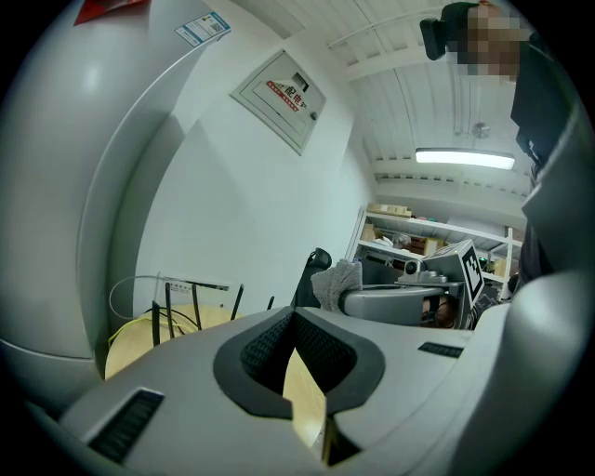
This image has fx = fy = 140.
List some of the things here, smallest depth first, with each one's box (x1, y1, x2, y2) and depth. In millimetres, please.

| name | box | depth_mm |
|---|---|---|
| black office chair | [292, 248, 332, 309] | 1217 |
| white metal shelf | [358, 240, 424, 260] | 1586 |
| cardboard box | [367, 203, 412, 218] | 1587 |
| cardboard box | [361, 224, 376, 242] | 1926 |
| cardboard box | [405, 236, 426, 256] | 1979 |

